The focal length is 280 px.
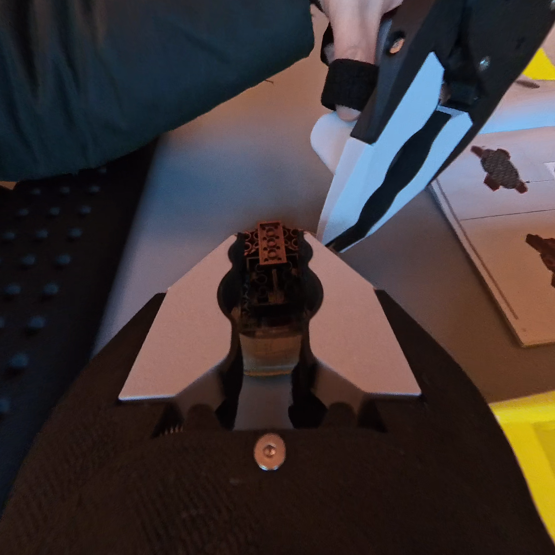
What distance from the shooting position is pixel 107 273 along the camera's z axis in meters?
0.189

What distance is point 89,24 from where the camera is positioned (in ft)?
0.476

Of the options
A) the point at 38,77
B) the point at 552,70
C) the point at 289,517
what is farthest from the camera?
the point at 552,70

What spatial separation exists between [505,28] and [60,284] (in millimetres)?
267

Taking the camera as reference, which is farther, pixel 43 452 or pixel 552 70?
pixel 552 70

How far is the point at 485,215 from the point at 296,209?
150 millimetres

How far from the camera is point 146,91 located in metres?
0.162

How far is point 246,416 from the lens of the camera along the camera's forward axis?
0.157 meters

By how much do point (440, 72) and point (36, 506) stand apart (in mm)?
182

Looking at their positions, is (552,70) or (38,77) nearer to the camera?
(38,77)

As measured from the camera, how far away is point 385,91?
0.109m

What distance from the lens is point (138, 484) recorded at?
4.9cm

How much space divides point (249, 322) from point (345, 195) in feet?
0.276

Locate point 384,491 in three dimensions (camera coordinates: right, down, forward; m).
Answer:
(0.018, 0.035, 0.048)

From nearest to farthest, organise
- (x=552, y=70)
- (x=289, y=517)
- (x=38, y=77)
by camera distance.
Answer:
(x=289, y=517)
(x=38, y=77)
(x=552, y=70)

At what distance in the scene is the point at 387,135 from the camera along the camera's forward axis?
0.122 meters

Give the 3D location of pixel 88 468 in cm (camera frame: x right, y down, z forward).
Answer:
(-3.5, 3.5, 5.3)

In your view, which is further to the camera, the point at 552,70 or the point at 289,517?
the point at 552,70

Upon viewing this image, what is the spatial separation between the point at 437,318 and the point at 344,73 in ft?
0.504

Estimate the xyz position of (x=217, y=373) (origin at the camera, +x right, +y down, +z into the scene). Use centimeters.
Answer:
(-1.5, 2.3, 7.0)

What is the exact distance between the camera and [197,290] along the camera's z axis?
9.5 cm

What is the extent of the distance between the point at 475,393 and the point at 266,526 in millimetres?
53

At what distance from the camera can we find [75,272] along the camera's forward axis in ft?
0.582
